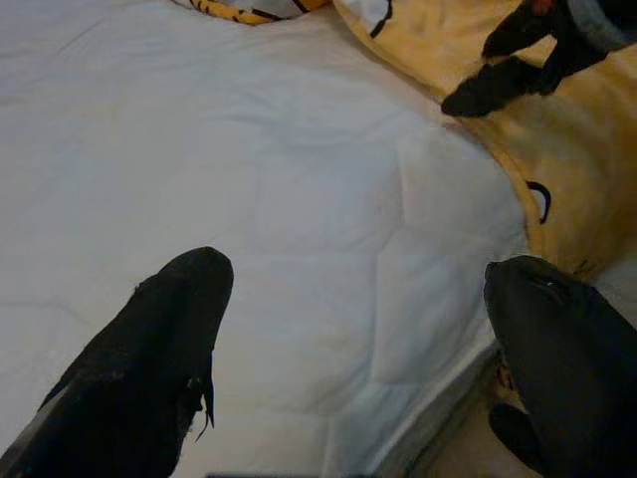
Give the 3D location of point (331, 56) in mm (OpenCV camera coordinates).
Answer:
(11, -187, 413)

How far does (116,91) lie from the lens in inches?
18.10

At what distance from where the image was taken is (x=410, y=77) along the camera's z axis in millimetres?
367

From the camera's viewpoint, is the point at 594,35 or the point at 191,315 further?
the point at 594,35

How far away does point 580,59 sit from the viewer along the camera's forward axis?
0.768ft

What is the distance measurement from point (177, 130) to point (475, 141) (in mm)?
271

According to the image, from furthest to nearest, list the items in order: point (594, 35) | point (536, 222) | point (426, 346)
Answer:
1. point (536, 222)
2. point (426, 346)
3. point (594, 35)

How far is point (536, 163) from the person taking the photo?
1.036ft

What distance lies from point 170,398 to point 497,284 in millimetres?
74

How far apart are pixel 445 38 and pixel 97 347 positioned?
387mm

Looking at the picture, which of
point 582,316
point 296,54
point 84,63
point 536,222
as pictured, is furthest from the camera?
point 84,63

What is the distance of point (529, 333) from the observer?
0.081 m

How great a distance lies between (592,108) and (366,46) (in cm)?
20.3

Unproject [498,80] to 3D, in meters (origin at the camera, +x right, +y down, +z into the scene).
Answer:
(0.122, -0.110, 0.278)

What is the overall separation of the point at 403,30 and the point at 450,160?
14.2 cm

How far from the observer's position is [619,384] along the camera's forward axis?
0.200ft

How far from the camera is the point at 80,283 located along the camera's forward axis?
306mm

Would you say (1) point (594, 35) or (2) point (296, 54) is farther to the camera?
(2) point (296, 54)

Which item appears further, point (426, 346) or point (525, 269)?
point (426, 346)

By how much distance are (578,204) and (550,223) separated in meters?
0.034

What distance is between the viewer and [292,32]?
0.456m

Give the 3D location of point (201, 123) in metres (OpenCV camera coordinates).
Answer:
(-0.115, -0.112, 0.392)

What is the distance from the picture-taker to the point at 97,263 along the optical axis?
0.315 m
